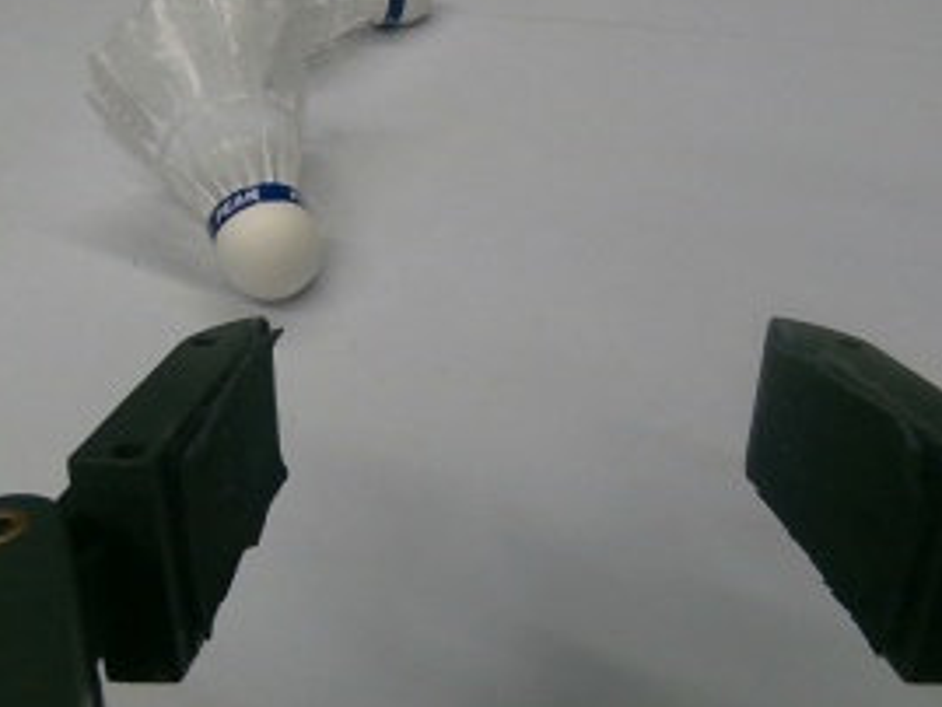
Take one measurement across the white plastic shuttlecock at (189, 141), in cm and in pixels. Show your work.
Actual size: about 4.6 cm
Opposite edges: (128, 147), (299, 132)
Apparent size = sqrt((299 - 128)^2 + (147 - 132)^2) = 172 px
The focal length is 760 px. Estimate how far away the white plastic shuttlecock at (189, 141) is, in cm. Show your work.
Distance from the camera = focal length * actual size / apparent size = 760 * 4.6 / 172 = 20.3 cm
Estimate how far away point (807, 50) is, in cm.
25.3
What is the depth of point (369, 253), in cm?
20.5
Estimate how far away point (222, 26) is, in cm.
19.4
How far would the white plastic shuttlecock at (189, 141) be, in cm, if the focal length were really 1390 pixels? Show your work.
Distance from the camera = focal length * actual size / apparent size = 1390 * 4.6 / 172 = 37.2 cm
